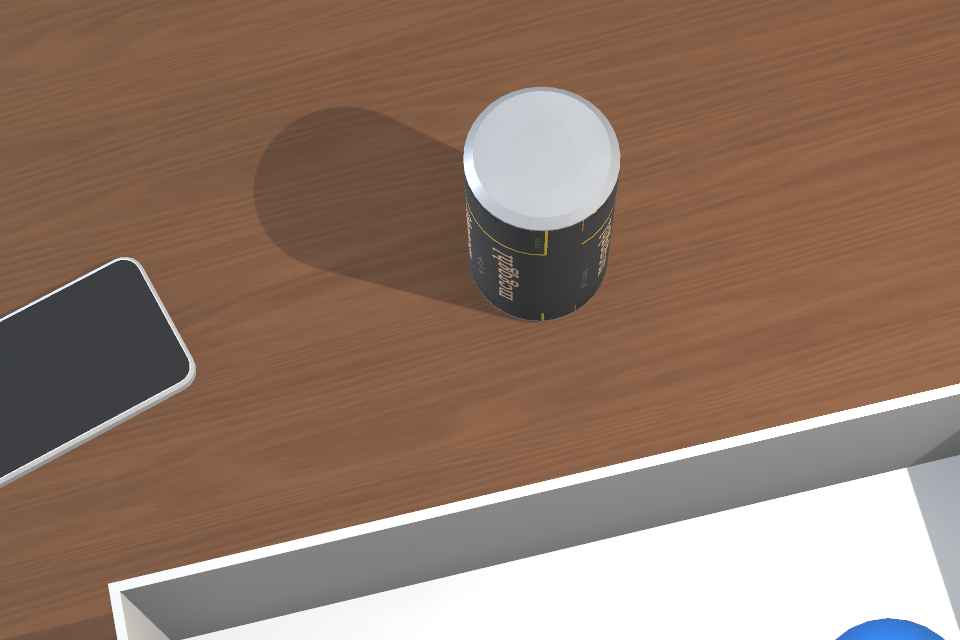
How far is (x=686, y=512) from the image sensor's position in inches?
32.52

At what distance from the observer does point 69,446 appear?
2.801ft

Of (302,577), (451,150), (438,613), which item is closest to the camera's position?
(302,577)

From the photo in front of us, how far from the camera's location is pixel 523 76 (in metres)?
0.920

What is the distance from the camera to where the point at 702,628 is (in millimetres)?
825

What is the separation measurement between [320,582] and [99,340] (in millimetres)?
173

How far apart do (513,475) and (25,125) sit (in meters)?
0.301

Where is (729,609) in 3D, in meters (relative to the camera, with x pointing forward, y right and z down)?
(0.827, 0.112, 0.130)

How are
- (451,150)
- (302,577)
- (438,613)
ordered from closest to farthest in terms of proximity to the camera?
1. (302,577)
2. (438,613)
3. (451,150)

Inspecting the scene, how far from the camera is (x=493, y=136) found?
77.6 centimetres

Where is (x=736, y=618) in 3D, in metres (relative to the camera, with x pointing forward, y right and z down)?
(0.826, 0.115, 0.133)

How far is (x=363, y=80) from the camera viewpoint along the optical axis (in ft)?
3.022

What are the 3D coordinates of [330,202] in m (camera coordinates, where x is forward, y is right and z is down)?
(0.899, -0.073, -0.057)

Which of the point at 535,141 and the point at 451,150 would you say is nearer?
the point at 535,141

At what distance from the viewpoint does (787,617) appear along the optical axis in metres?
0.825

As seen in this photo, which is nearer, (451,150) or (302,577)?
(302,577)

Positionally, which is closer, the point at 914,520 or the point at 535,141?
the point at 535,141

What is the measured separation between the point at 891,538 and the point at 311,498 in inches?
10.43

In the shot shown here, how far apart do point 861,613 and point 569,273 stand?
0.200m

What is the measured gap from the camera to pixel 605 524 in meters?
0.810

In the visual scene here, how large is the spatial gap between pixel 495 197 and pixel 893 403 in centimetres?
18.2

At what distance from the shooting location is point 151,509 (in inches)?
33.47

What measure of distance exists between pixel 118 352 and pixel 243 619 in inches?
5.63
